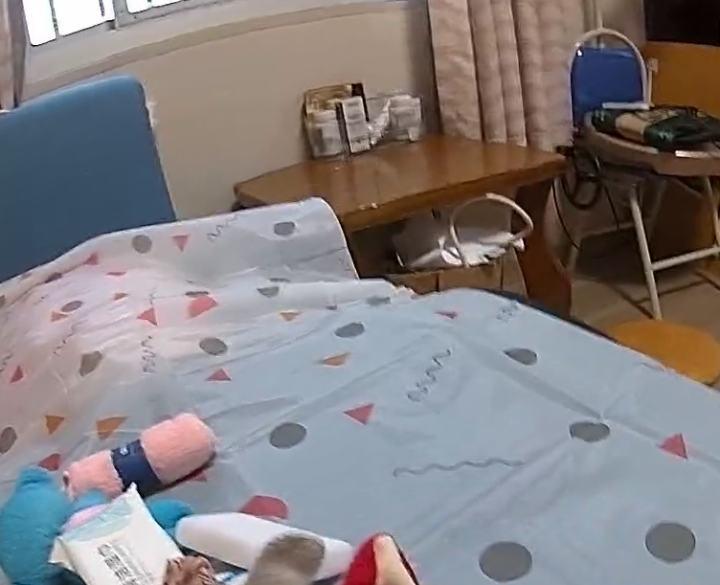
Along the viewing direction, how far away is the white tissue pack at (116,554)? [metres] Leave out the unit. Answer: 0.316
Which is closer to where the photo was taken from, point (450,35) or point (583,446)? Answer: point (583,446)
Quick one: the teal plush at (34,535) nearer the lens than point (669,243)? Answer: Yes.
